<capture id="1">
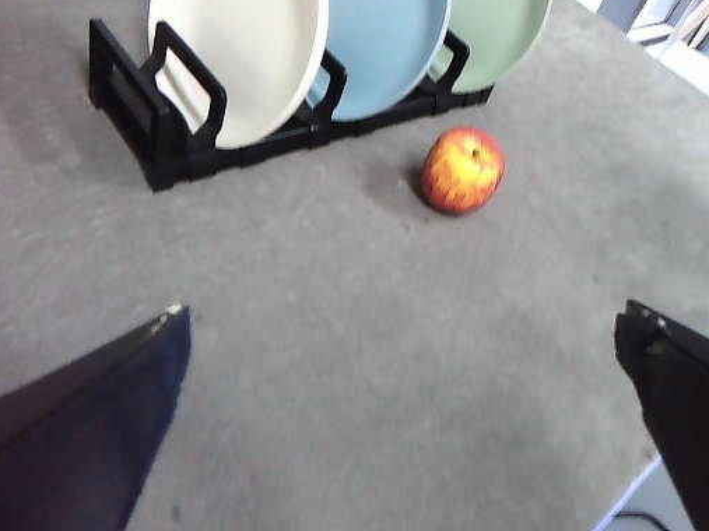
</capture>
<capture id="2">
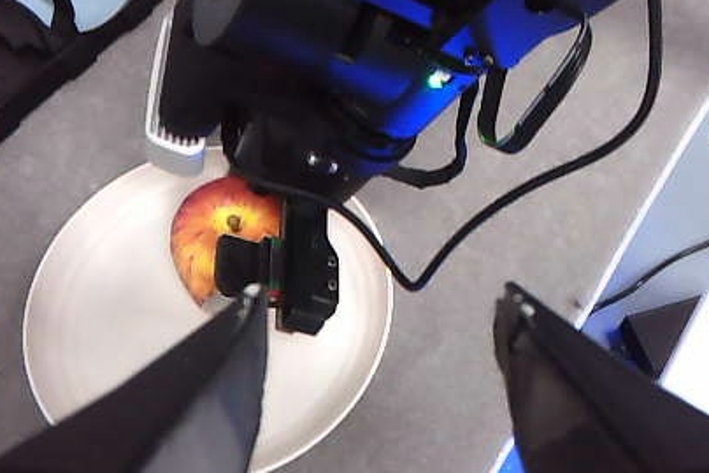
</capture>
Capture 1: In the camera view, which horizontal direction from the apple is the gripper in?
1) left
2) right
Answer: 1
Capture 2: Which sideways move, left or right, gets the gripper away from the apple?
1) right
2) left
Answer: 1
